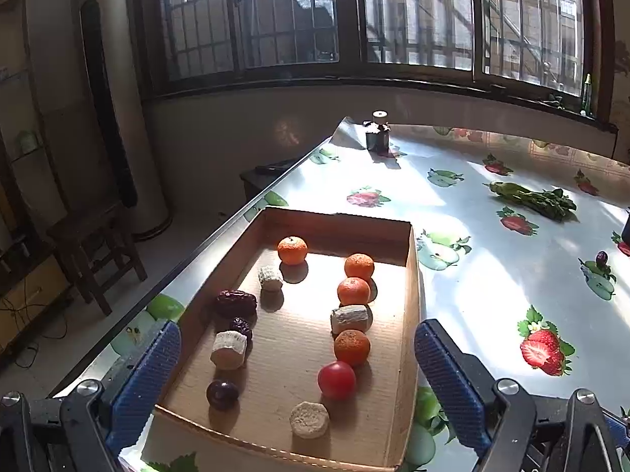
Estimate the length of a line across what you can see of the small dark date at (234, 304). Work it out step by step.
Real size ~ 4.2 cm
Opposite edges: (215, 304), (256, 304)
Size in pixels = 256 - 215 = 41 px
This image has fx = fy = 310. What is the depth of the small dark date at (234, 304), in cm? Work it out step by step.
Distance from the camera = focal length * real size / size in pixels = 310 * 4.2 / 41 = 31.8 cm
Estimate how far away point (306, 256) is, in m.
0.39
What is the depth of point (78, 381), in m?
0.21
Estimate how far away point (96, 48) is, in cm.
121.6
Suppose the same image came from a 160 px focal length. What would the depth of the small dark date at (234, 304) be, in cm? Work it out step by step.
Distance from the camera = focal length * real size / size in pixels = 160 * 4.2 / 41 = 16.4 cm
